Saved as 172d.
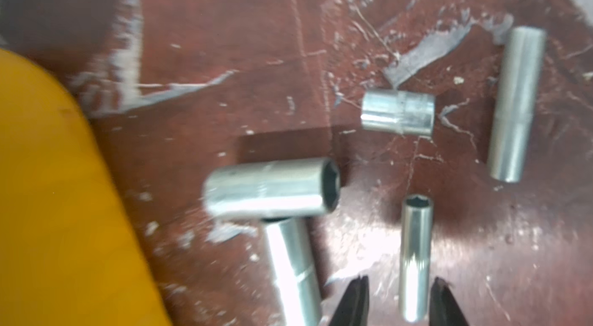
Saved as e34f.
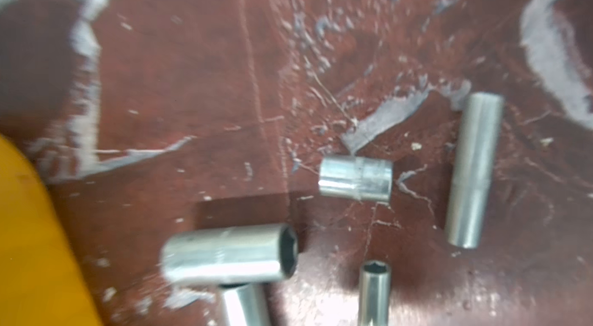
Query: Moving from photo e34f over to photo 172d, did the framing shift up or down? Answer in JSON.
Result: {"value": "down"}
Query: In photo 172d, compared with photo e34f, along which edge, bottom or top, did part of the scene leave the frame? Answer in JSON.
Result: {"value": "top"}
